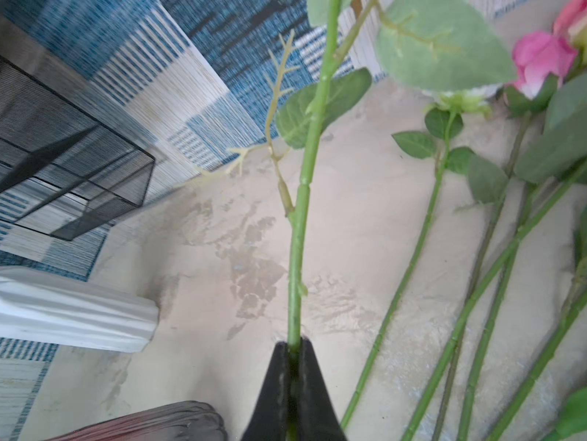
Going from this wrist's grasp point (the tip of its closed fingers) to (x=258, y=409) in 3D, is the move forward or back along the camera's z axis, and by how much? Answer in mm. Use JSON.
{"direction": "back", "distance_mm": 30}

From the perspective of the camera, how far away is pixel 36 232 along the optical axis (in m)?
0.666

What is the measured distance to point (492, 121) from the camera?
0.899ft

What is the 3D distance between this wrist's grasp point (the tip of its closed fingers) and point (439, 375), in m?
0.172

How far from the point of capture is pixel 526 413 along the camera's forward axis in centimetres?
17.0

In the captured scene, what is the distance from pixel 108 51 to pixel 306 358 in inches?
21.46

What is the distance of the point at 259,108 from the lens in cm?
48.1

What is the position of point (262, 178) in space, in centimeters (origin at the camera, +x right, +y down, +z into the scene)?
(-5.7, -7.2, 45.2)

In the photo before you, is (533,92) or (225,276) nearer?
(533,92)

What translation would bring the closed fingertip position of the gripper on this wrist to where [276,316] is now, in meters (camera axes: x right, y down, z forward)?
(-0.019, 0.062, 0.213)

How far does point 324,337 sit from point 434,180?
8.00 inches

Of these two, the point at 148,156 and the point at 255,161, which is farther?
the point at 148,156

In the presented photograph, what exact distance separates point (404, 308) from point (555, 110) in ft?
0.692

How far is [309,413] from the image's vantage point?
0.063m

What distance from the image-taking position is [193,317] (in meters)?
0.388

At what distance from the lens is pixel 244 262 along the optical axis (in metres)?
0.380

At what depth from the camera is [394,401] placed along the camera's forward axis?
8.31 inches

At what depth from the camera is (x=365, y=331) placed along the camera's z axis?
0.247 m

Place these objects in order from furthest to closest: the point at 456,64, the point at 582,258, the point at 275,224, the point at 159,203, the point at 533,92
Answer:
1. the point at 159,203
2. the point at 275,224
3. the point at 533,92
4. the point at 582,258
5. the point at 456,64

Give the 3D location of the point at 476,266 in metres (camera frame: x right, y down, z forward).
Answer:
(0.162, 0.038, 0.221)

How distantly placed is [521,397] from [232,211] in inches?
16.25

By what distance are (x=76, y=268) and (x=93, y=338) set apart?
1.650 feet

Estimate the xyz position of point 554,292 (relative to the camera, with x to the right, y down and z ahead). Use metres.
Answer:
(0.198, 0.051, 0.189)

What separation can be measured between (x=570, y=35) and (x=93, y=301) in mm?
621

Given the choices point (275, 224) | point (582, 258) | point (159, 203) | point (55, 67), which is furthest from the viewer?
point (159, 203)

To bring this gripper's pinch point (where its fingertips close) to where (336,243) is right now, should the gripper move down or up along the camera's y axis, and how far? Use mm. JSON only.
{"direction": "up", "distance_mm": 23}

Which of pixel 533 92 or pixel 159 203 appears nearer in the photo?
pixel 533 92
